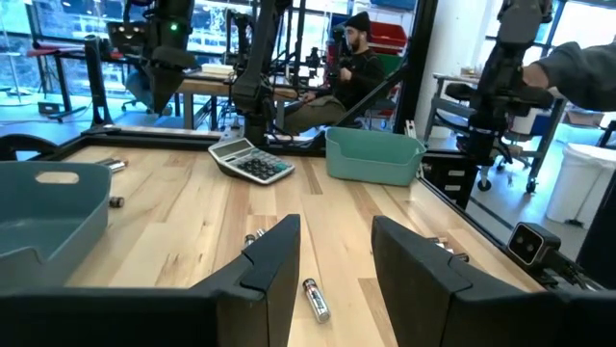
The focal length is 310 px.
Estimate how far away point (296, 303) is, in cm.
31.5
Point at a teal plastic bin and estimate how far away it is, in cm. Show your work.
Location: (364, 164)
Opposite edges: (326, 151), (420, 162)
Size in the image = √((420 − 326)² + (162 − 151)²) = 95 px
Actual size ≈ 18.7 cm
Depth = focal length × actual size ÷ size in the image = 310 × 18.7 ÷ 95 = 61.0 cm
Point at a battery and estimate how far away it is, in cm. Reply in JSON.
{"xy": [311, 289], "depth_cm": 32.1}
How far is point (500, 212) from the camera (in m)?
2.310
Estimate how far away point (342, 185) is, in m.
0.607
